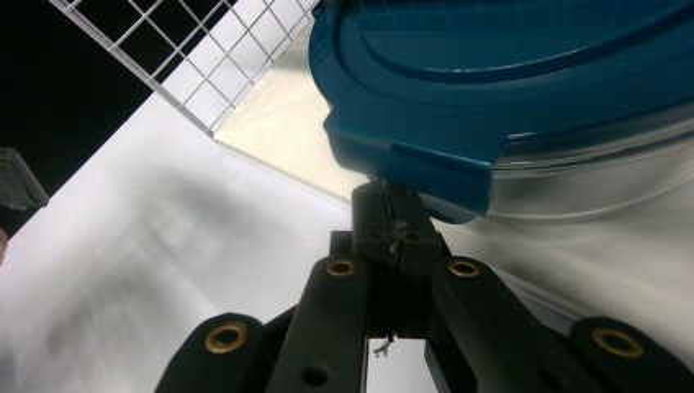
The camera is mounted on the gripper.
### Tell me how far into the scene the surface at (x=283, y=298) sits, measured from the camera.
roughly 17.8 cm

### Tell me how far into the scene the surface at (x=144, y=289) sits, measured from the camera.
roughly 23.2 cm

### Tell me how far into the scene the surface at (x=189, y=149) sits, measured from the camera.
roughly 30.5 cm

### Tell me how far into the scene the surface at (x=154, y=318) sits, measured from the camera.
roughly 21.3 cm

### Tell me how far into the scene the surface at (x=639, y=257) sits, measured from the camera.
roughly 11.0 cm

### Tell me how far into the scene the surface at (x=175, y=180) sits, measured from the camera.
roughly 28.8 cm

